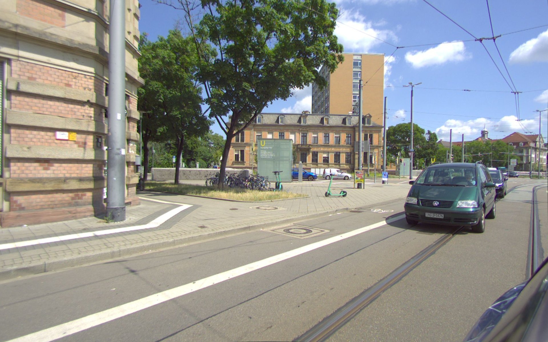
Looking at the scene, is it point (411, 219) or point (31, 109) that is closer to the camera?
point (31, 109)

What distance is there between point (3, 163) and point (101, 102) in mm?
2355

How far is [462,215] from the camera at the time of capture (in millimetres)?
6614

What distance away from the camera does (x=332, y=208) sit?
33.6ft

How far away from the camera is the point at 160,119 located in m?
17.6

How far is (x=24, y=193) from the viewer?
607 cm

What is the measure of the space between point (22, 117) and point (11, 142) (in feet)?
1.81

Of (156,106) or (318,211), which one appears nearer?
(318,211)

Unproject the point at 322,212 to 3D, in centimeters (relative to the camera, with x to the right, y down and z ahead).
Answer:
(175, 142, 941)

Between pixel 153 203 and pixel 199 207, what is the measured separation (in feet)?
7.26

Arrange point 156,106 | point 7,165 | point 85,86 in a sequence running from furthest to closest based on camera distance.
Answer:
point 156,106, point 85,86, point 7,165

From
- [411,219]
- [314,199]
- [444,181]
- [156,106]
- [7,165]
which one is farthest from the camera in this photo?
[156,106]

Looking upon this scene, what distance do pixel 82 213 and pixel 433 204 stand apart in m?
8.58

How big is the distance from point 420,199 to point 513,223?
275cm

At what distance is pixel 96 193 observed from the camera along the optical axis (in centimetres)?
714

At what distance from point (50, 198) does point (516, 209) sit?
49.3ft

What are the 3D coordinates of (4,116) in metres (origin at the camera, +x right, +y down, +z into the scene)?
(-5.54, -1.04, 5.91)

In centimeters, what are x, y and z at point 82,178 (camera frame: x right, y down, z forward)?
(-451, 24, 679)

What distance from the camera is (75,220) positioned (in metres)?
6.59

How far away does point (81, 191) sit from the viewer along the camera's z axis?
685 centimetres

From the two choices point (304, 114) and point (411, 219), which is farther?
point (304, 114)

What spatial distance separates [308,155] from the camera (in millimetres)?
65168

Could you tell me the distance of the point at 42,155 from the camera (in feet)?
20.5
